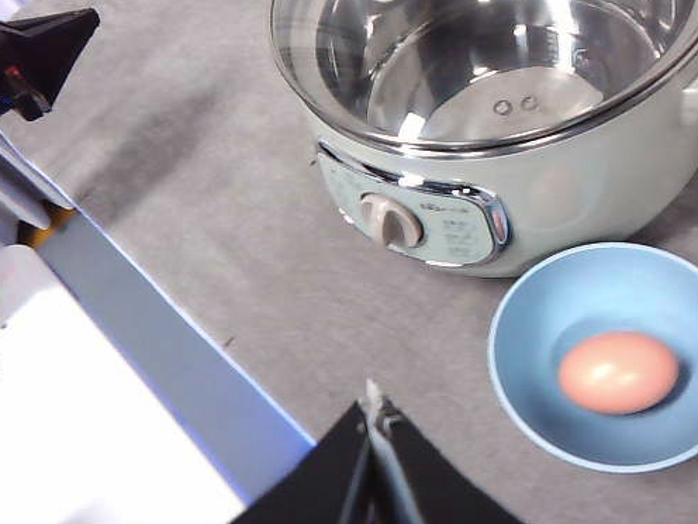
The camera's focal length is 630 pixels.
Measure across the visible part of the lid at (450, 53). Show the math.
Real size ~ 21.7 cm
Edge pixels: (276, 53), (688, 53)
Apparent size = 688 - 276 = 412 px
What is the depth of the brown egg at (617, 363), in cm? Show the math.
Real size ~ 4.2 cm
Edge pixels: (617, 331), (617, 413)
Apparent size = 413 - 331 = 82 px
Distance from the camera = focal length * real size / apparent size = 630 * 4.2 / 82 = 32.3 cm
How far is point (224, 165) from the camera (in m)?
0.530
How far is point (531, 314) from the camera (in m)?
0.362
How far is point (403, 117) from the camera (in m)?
0.442
